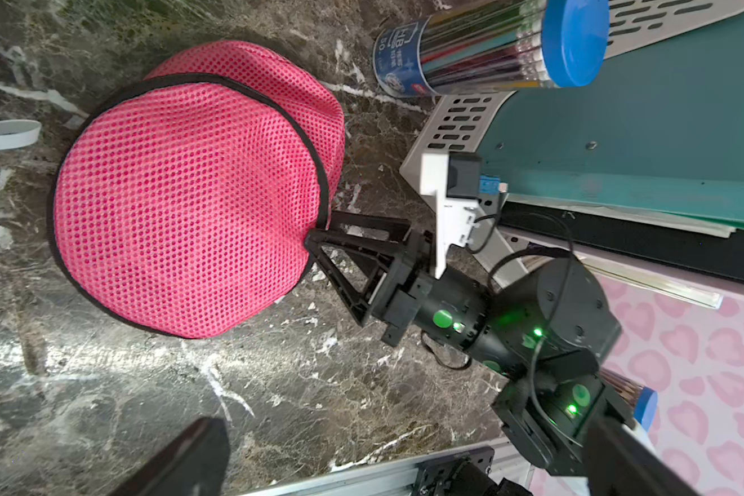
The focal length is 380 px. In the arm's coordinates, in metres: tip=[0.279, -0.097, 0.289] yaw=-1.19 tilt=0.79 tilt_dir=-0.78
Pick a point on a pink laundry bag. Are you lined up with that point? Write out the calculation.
Pink laundry bag: pixel (191, 191)
Where the gripper would land, going straight down: (180, 259)
Gap right in the picture ≈ 0.009 m
Gap up in the picture ≈ 0.043 m
Picture right, in the arm's axes = (cos(yaw), sin(yaw)) = (cos(-1.19), sin(-1.19)) = (0.372, -0.928)
Picture up, in the arm's axes = (-sin(yaw), cos(yaw)) = (0.928, 0.372)
Move = gap right × picture right + gap up × picture up = 0.009 × (0.372, -0.928) + 0.043 × (0.928, 0.372) = (0.043, 0.008) m
New position = tip + move = (0.279, -0.097) + (0.043, 0.008) = (0.322, -0.089) m
Length of the move = √(0.043² + 0.008²) = 0.044 m
Lined up (within 0.02 m)? 0.044 ≥ 0.02, so no
